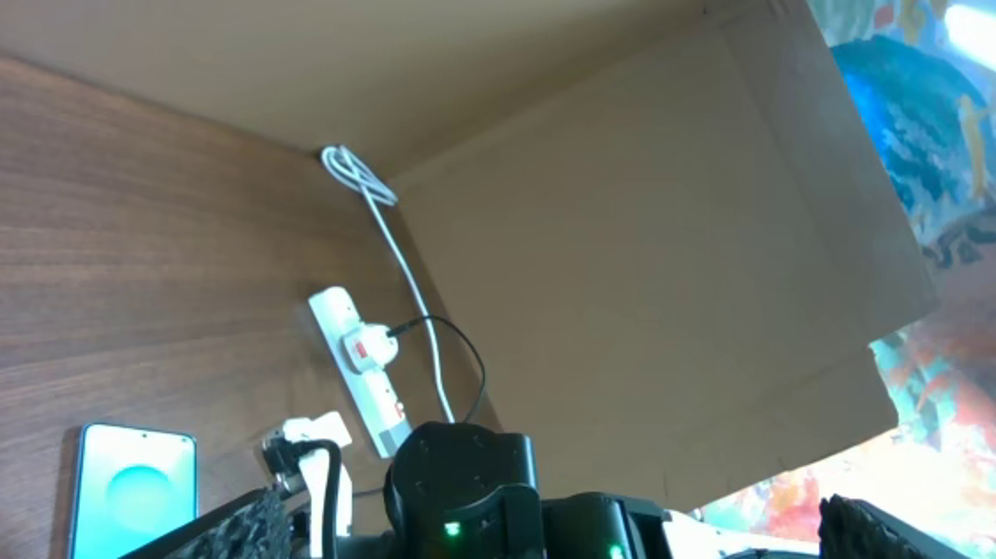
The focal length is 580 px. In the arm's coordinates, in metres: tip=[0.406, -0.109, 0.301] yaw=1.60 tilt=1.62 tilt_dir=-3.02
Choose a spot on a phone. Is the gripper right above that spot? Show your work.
Phone: pixel (137, 467)
Where the gripper would land: below the image
Error right in the image ≈ 0.005 m
Error up in the image ≈ 0.228 m
Image right, in the arm's axes = (cos(yaw), sin(yaw)) = (cos(1.60), sin(1.60)) = (-0.029, 1.000)
Image up, in the arm's axes = (-sin(yaw), cos(yaw)) = (-1.000, -0.029)
Move = error right · image right + error up · image up = 0.005 · (-0.029, 1.000) + 0.228 · (-1.000, -0.029) = (-0.228, -0.002) m
Goal = tip + move = (0.406, -0.109) + (-0.228, -0.002) = (0.178, -0.111) m
Distance to move = √((-0.228)² + (-0.002)²) = 0.228 m
Lined up (within 0.02 m)? 0.228 ≥ 0.02, so no
